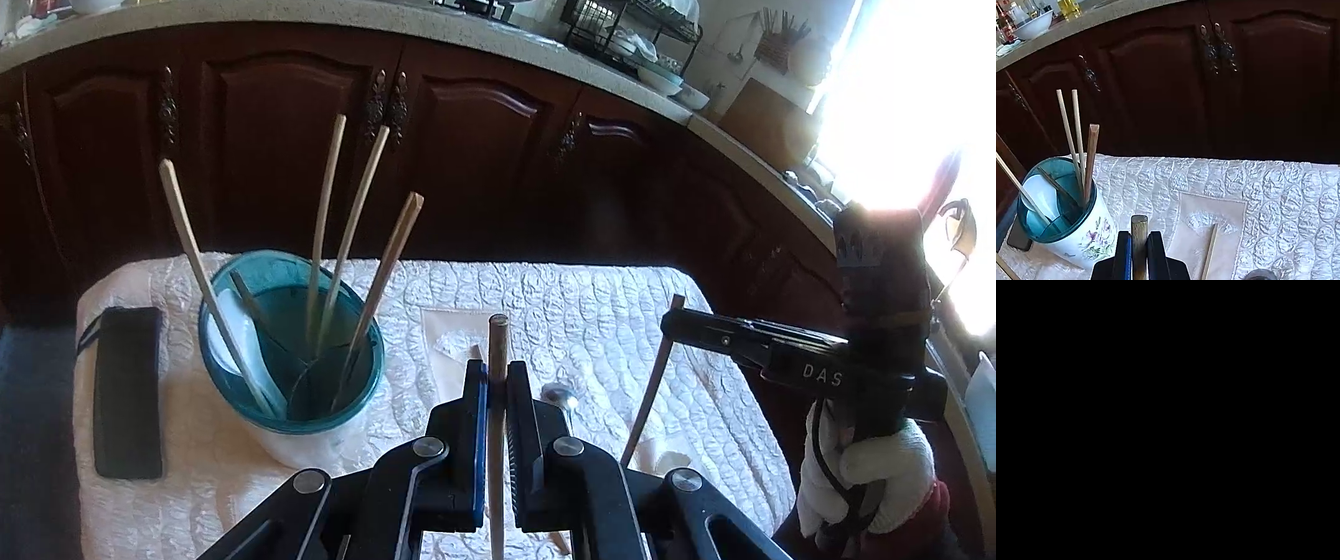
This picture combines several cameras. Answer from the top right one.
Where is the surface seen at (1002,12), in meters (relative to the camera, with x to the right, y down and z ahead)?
(-0.815, -0.706, 0.981)

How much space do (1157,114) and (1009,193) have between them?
1038 millimetres

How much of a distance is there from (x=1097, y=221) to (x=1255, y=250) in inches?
8.30

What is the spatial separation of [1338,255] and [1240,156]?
0.63m

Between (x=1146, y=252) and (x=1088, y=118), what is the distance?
0.89 meters

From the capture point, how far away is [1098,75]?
31.54 inches

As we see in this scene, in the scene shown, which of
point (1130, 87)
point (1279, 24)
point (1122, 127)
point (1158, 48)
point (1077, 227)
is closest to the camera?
point (1077, 227)

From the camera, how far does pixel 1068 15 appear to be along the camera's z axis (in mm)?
1017

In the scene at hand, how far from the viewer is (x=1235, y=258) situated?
0.969ft

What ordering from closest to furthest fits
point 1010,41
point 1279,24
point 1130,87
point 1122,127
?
1. point 1279,24
2. point 1130,87
3. point 1122,127
4. point 1010,41

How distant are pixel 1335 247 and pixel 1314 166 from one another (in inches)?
4.54

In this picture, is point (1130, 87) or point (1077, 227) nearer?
point (1077, 227)

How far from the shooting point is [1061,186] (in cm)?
34.7

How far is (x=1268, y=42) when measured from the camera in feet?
1.95

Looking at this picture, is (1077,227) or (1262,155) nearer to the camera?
(1077,227)

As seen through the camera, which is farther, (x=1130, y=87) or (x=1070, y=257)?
(x=1130, y=87)

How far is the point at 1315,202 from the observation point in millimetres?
290

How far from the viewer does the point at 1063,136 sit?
1.05 meters

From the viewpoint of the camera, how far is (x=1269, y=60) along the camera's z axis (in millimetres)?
626

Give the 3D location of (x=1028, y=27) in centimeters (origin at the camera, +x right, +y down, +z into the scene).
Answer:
(-49.3, -43.9, 76.3)

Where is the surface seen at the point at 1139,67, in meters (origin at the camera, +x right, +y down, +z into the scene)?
(-0.081, -0.224, 0.751)

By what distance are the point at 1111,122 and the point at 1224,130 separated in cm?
41.1

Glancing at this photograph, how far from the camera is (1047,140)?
43.28 inches
